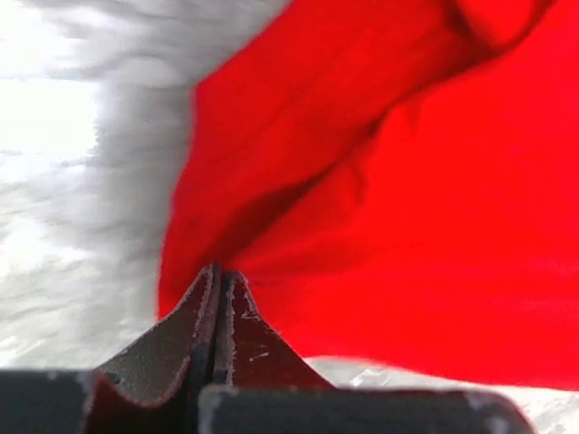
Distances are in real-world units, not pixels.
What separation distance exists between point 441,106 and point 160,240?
9.2 cm

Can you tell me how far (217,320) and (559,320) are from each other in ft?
0.531

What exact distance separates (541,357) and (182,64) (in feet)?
0.590

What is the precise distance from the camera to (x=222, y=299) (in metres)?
0.118

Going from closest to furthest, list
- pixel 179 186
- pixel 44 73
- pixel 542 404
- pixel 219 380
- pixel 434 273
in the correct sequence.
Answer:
pixel 219 380
pixel 44 73
pixel 179 186
pixel 434 273
pixel 542 404

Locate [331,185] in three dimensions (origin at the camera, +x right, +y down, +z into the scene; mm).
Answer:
(12, -10, 165)

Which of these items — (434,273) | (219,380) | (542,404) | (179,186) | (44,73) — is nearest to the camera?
(219,380)

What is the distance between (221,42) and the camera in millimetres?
137

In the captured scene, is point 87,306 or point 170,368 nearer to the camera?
point 170,368

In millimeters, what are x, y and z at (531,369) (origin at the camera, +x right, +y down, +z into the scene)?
(97, 62, 223)

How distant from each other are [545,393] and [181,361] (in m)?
0.205

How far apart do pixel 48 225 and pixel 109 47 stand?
0.055m

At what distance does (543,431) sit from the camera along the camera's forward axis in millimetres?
252

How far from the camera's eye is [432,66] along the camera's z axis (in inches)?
6.13

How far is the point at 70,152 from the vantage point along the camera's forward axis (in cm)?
14.3

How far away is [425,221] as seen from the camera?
0.179m

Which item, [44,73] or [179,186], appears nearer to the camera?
[44,73]

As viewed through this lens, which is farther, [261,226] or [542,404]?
[542,404]

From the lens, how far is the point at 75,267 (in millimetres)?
160

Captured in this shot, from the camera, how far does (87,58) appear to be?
0.433 ft

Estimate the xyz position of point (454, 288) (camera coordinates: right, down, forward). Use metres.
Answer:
(0.058, 0.025, 0.195)

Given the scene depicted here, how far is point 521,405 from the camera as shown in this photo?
0.239 meters

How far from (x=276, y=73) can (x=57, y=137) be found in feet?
0.200
